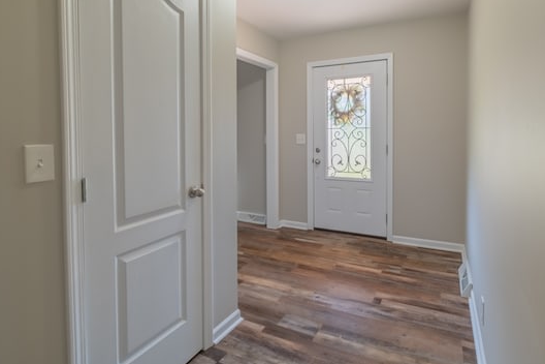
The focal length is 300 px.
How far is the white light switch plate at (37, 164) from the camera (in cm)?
102.4
